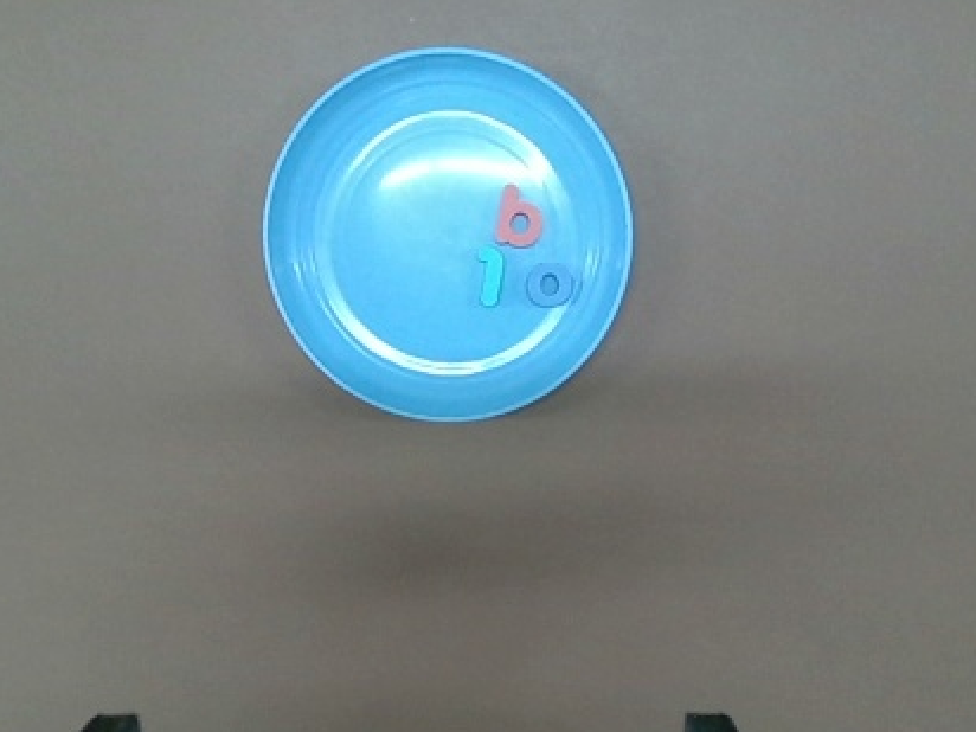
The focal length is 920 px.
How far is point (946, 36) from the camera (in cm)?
48.6
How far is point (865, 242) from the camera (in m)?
0.507
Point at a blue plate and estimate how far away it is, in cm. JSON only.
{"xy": [448, 200], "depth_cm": 50.8}
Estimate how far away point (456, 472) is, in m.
0.539
